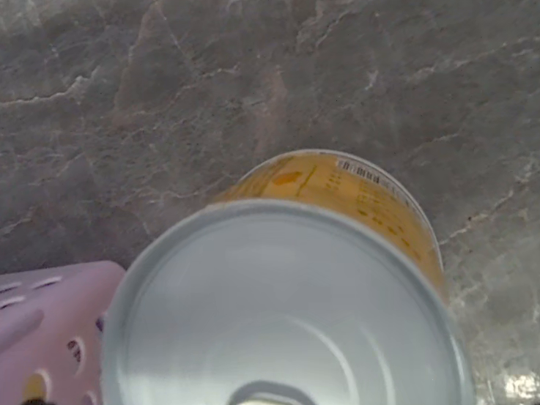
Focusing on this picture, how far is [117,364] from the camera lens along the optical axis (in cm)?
10.5

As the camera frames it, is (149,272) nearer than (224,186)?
Yes

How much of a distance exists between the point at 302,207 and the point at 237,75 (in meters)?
0.07

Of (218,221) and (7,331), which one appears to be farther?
(7,331)

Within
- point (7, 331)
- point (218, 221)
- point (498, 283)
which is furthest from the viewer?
point (498, 283)

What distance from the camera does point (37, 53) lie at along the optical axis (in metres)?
0.16

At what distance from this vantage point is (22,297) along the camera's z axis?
144mm

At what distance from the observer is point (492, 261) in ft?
0.47

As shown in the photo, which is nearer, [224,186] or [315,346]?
[315,346]

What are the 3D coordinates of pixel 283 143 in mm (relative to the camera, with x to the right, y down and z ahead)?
(4, -18, 151)

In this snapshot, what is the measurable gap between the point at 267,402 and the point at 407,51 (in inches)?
3.67

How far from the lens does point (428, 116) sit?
13.9 centimetres

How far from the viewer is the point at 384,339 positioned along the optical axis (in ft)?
0.30

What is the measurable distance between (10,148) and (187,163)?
2.58 inches

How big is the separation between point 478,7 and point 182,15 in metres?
0.09

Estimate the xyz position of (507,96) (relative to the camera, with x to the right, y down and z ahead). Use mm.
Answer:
(66, -28, 133)

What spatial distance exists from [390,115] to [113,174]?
9.2 centimetres

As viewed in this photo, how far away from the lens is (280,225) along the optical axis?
92mm

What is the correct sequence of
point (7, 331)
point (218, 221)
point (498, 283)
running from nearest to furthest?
1. point (218, 221)
2. point (7, 331)
3. point (498, 283)

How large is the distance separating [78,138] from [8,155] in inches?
1.12

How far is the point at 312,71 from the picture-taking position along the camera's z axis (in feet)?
0.47

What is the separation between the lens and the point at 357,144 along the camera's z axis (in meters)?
0.15

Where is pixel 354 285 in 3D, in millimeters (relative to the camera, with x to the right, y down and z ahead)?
(16, 14, 92)
